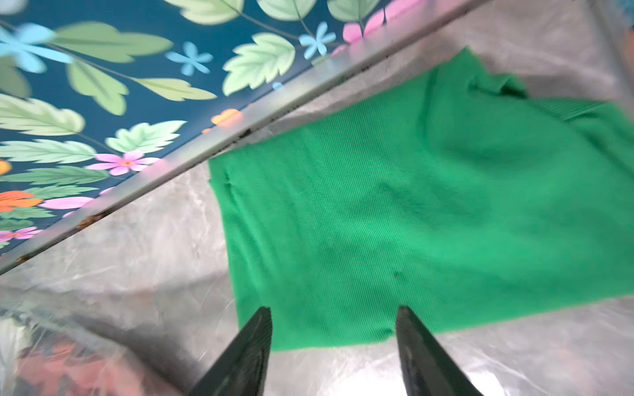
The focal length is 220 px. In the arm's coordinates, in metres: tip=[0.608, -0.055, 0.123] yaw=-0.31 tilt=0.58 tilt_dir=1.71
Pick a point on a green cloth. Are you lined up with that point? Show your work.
Green cloth: at (450, 200)
Where the gripper would land: (355, 266)
Offset right in the picture ≈ 0.065 m
Offset up in the picture ≈ 0.049 m
Picture right, in the arm's axes = (cos(yaw), sin(yaw)) = (cos(-0.31), sin(-0.31)) = (0.952, -0.305)
Picture up, in the arm's axes = (-sin(yaw), cos(yaw)) = (0.305, 0.952)
Move = offset right × picture right + offset up × picture up = 0.065 × (0.952, -0.305) + 0.049 × (0.305, 0.952) = (0.077, 0.027) m
Goal = tip + move = (0.608, -0.055) + (0.077, 0.027) = (0.685, -0.028) m
Distance to move = √(0.077² + 0.027²) = 0.082 m
Lined up (within 0.02 m)? 0.082 ≥ 0.02, so no
